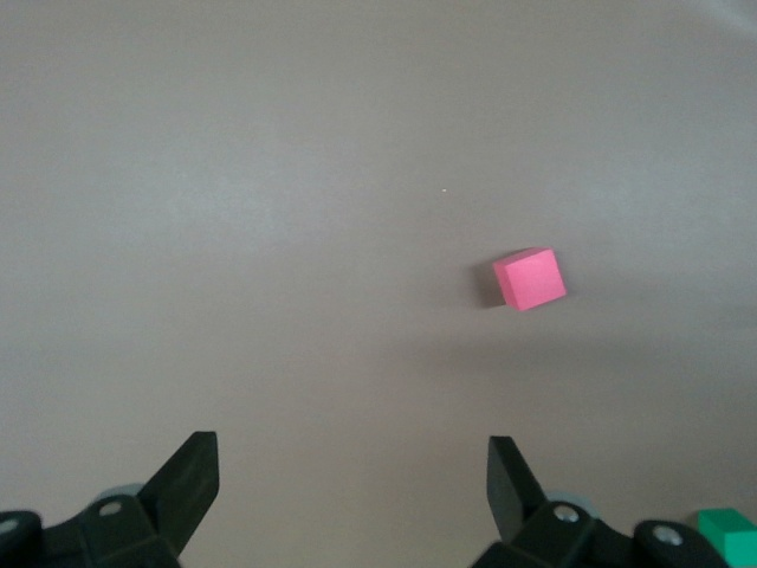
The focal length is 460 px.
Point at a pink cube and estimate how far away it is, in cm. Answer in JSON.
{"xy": [529, 277], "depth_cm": 54.5}
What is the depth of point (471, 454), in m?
0.631
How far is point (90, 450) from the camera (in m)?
0.630
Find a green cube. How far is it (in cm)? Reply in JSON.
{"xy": [731, 533], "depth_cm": 59.5}
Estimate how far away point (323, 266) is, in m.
0.602
